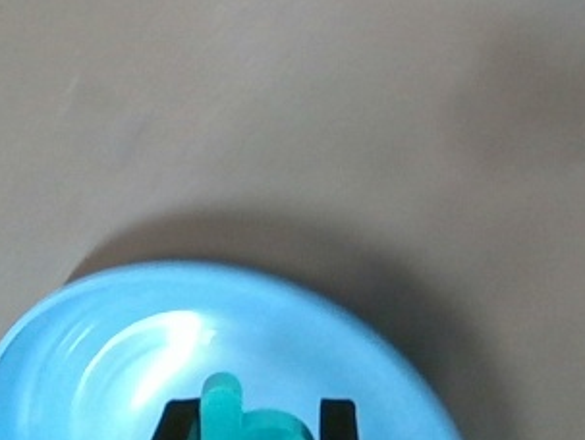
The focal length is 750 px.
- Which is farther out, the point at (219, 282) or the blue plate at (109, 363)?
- The blue plate at (109, 363) is more distant.
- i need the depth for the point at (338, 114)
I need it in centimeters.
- Estimated at 24.2 centimeters.
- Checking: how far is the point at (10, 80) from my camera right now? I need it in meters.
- I'd estimate 0.268 meters.
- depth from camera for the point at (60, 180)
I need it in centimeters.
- 27.8 centimeters, roughly.
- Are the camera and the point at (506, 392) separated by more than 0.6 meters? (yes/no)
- No.
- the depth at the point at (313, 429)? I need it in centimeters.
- 28.5 centimeters or so.
